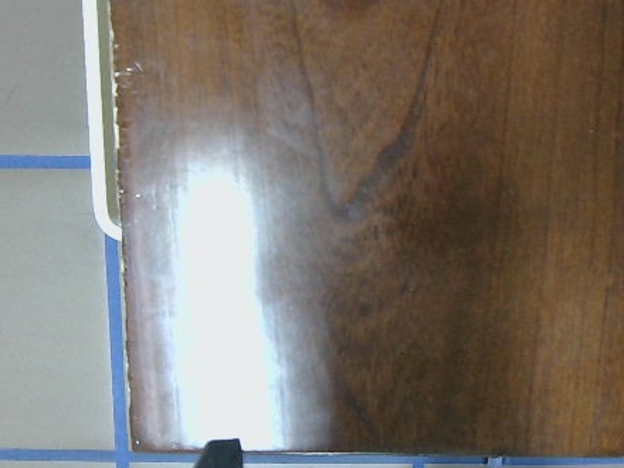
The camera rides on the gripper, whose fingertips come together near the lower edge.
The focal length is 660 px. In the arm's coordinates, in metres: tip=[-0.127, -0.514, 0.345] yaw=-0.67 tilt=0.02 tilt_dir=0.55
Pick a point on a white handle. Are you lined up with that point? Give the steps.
White handle: pixel (95, 19)
Going straight down, the gripper lands at: (415, 310)
Error right in the image ≈ -0.171 m
Error up in the image ≈ 0.149 m
Image right, in the arm's axes = (cos(yaw), sin(yaw)) = (cos(-0.67), sin(-0.67)) = (0.784, -0.621)
Image up, in the arm's axes = (-sin(yaw), cos(yaw)) = (0.621, 0.784)
Move = error right * image right + error up * image up = -0.171 * (0.784, -0.621) + 0.149 * (0.621, 0.784) = (-0.042, 0.223) m
New position = tip + move = (-0.127, -0.514) + (-0.042, 0.223) = (-0.169, -0.291) m
Length of the move = sqrt((-0.042)^2 + 0.223^2) = 0.227 m
Lined up (within 0.02 m)? 0.227 >= 0.02, so no
